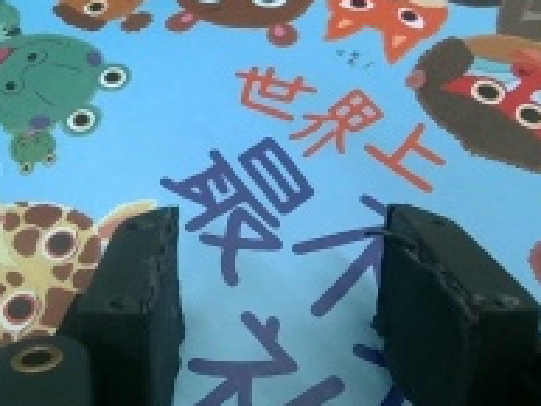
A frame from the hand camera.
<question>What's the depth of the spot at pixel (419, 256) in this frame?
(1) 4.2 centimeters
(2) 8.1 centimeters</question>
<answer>2</answer>
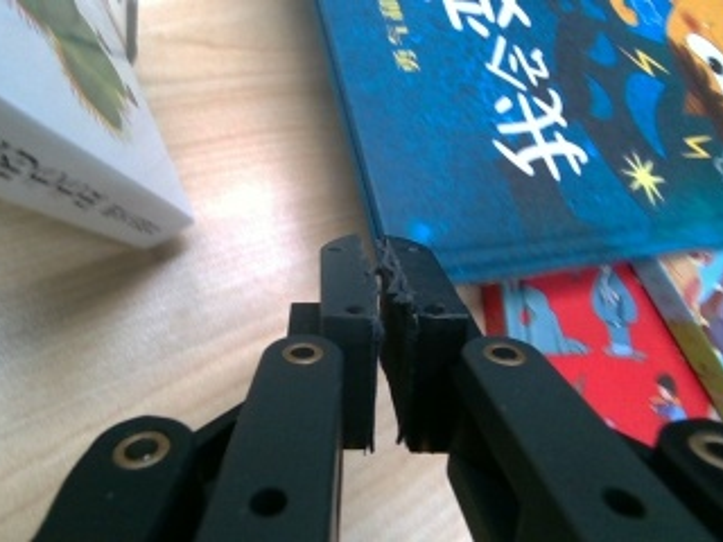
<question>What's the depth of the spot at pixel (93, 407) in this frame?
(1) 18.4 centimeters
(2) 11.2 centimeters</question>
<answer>2</answer>
